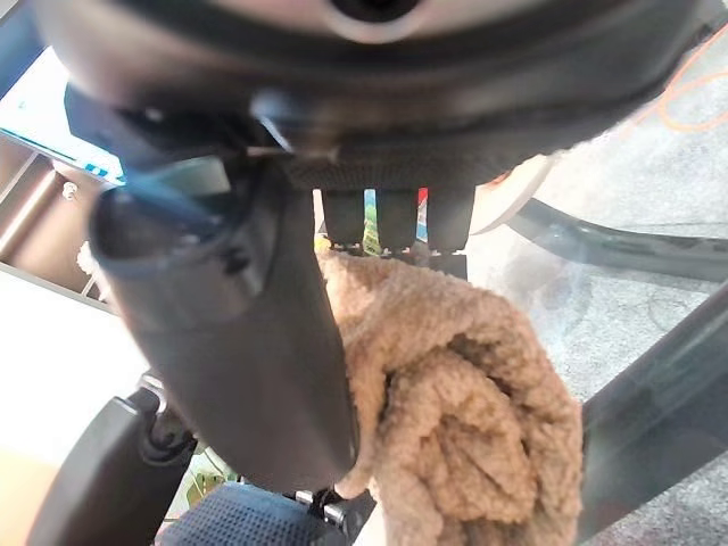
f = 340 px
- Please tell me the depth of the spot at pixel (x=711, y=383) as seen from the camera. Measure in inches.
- Its depth is about 6.9 inches.
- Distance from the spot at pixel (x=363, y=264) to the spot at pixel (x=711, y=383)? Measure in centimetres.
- About 20.0 centimetres apart.
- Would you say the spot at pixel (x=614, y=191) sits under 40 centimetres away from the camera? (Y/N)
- N
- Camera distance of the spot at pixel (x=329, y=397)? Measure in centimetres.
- Somewhere near 7.2 centimetres.
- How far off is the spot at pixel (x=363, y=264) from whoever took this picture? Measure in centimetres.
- It's about 10.0 centimetres away.
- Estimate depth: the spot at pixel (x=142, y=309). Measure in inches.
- 2.2 inches.
